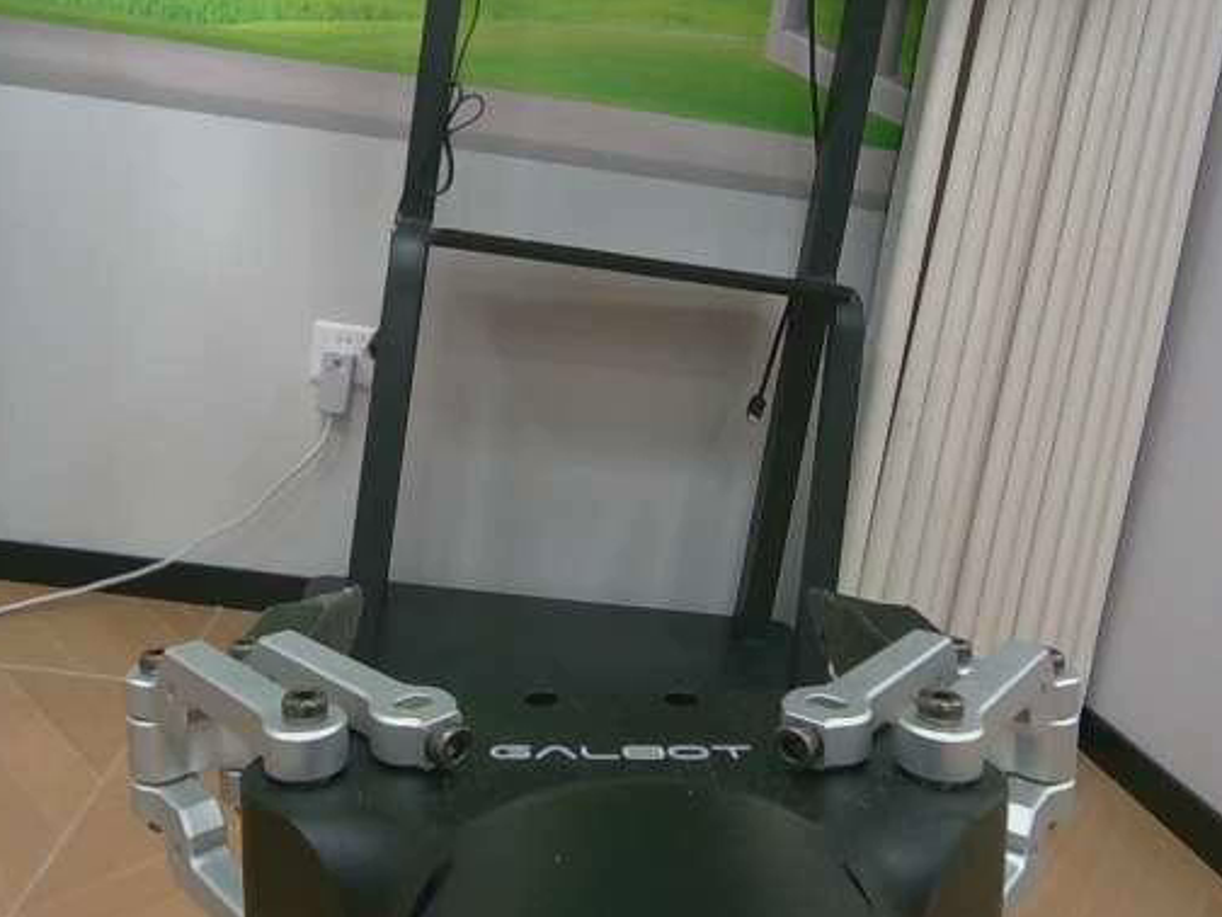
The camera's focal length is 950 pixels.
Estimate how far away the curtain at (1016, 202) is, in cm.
122.2
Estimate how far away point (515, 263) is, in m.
1.303
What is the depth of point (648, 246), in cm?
131.0
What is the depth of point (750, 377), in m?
1.355
